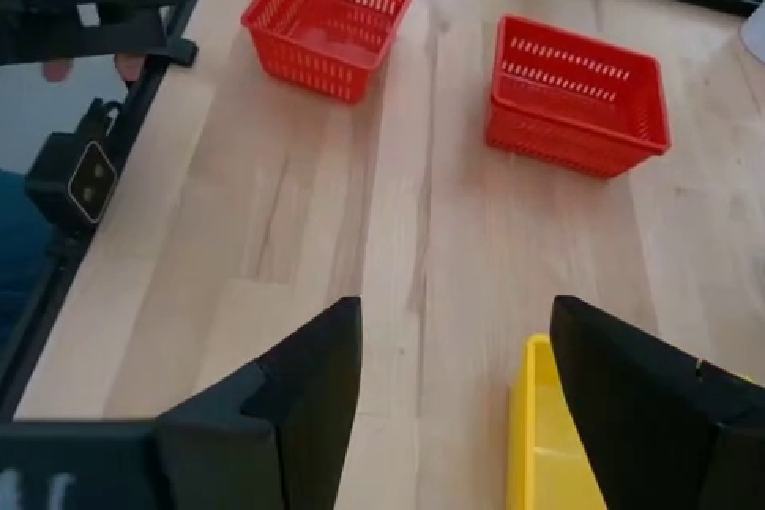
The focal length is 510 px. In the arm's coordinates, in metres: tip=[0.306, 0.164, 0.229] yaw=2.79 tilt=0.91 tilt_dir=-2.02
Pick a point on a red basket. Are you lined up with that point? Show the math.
Red basket: pixel (600, 81)
Going straight down, the gripper lands at: (372, 461)
Gap right in the picture ≈ 0.201 m
Gap up in the picture ≈ 0.334 m
Picture right, in the arm's axes = (cos(yaw), sin(yaw)) = (cos(2.79), sin(2.79)) = (-0.939, 0.344)
Picture up, in the arm's axes = (-sin(yaw), cos(yaw)) = (-0.344, -0.939)
Move = gap right × picture right + gap up × picture up = 0.201 × (-0.939, 0.344) + 0.334 × (-0.344, -0.939) = (-0.304, -0.244) m
Goal = tip + move = (0.306, 0.164) + (-0.304, -0.244) = (0.002, -0.080) m
Distance to move = √((-0.304)² + (-0.244)²) = 0.390 m
Lined up (within 0.02 m)? 0.390 ≥ 0.02, so no
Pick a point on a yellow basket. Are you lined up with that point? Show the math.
Yellow basket: pixel (551, 477)
Going straight down, the gripper lands at: (372, 461)
Gap right in the picture ≈ 0.112 m
Gap up in the picture ≈ -0.006 m
Picture right, in the arm's axes = (cos(yaw), sin(yaw)) = (cos(2.79), sin(2.79)) = (-0.939, 0.344)
Picture up, in the arm's axes = (-sin(yaw), cos(yaw)) = (-0.344, -0.939)
Move = gap right × picture right + gap up × picture up = 0.112 × (-0.939, 0.344) + (-0.006) × (-0.344, -0.939) = (-0.103, 0.044) m
Goal = tip + move = (0.306, 0.164) + (-0.103, 0.044) = (0.203, 0.208) m
Distance to move = √((-0.103)² + 0.044²) = 0.112 m
Lined up (within 0.02 m)? 0.112 ≥ 0.02, so no
